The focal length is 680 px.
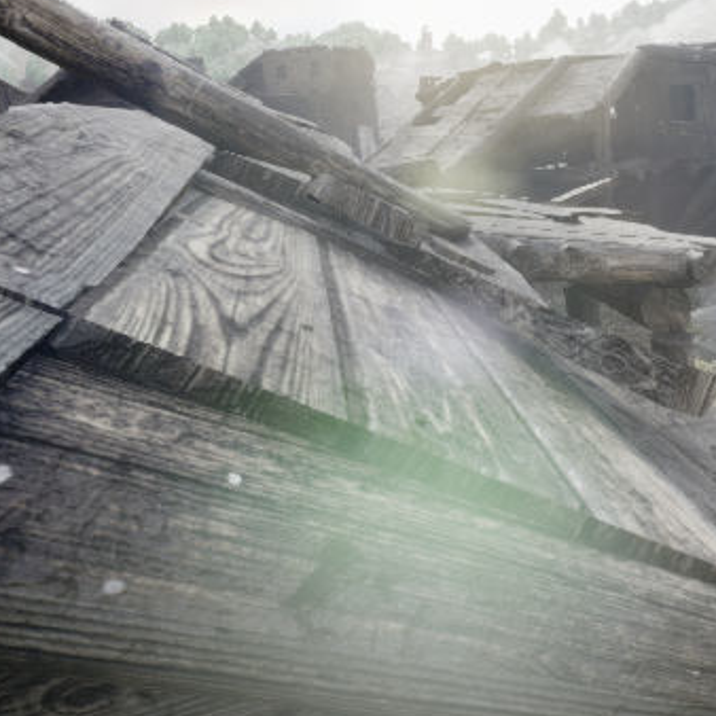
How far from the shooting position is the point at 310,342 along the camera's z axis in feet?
4.54

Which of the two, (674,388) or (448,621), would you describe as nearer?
(448,621)

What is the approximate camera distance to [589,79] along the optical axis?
16669 mm

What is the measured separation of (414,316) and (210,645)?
1.30 m

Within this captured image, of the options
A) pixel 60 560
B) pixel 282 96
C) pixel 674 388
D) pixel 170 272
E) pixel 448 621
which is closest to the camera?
pixel 60 560

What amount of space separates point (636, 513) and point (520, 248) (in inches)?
186

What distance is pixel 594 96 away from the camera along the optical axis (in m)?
15.9

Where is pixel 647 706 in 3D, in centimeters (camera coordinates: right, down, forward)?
(47, 55, 114)

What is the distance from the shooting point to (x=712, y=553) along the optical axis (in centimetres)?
130

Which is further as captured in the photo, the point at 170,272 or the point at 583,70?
the point at 583,70

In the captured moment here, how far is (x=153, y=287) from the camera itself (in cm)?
127

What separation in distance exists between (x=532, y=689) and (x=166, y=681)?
0.52 meters

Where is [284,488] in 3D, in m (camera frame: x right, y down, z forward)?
(-0.09, 0.17, 1.00)

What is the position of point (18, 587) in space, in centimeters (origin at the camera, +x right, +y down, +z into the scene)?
(-38, 25, 88)

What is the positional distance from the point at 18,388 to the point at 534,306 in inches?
68.6

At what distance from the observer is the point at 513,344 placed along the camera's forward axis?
97.9 inches

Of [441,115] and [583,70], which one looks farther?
[441,115]

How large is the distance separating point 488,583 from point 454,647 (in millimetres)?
98

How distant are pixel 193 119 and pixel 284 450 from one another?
14.7 ft

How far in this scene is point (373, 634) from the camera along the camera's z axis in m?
1.00

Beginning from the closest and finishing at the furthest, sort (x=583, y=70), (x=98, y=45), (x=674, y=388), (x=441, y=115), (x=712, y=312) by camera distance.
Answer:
1. (x=674, y=388)
2. (x=98, y=45)
3. (x=712, y=312)
4. (x=583, y=70)
5. (x=441, y=115)

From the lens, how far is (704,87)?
15295 mm

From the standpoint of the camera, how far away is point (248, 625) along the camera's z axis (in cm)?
95
